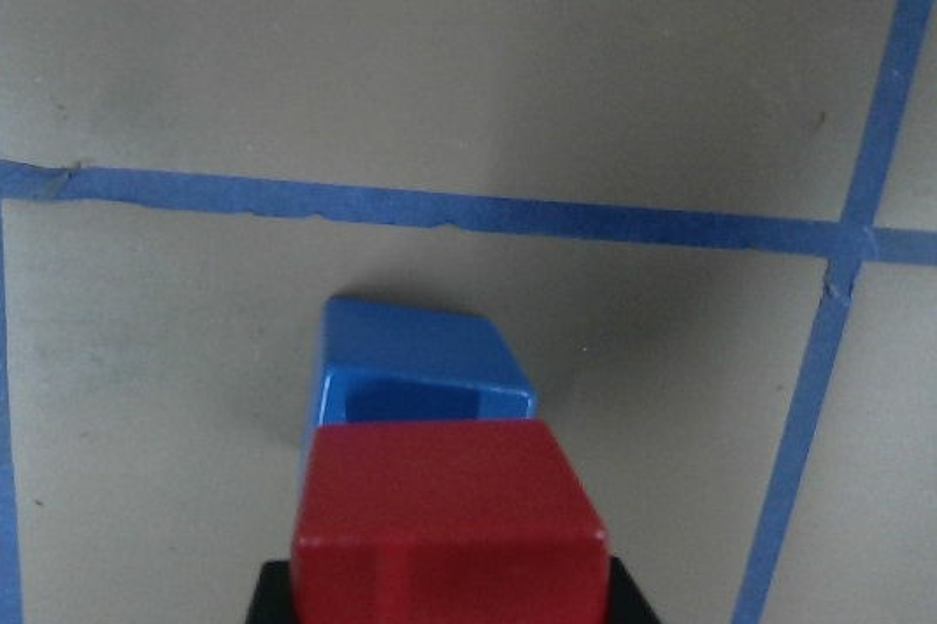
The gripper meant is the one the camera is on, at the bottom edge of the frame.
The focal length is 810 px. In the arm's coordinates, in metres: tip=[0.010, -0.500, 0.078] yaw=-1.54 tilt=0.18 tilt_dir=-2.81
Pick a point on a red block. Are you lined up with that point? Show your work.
Red block: pixel (451, 558)
Spot straight below the gripper: (440, 607)
Offset right in the picture: about -0.002 m
Offset up in the picture: about 0.030 m
Picture right, in the arm's axes = (cos(yaw), sin(yaw)) = (cos(-1.54), sin(-1.54)) = (0.031, -1.000)
Picture up, in the arm's axes = (-sin(yaw), cos(yaw)) = (1.000, 0.031)
Move = offset right * picture right + offset up * picture up = -0.002 * (0.031, -1.000) + 0.030 * (1.000, 0.031) = (0.030, 0.003) m
New position = tip + move = (0.010, -0.500) + (0.030, 0.003) = (0.040, -0.497) m
Distance to move = sqrt(0.030^2 + 0.003^2) = 0.030 m
Lined up (within 0.02 m)? 0.030 >= 0.02, so no
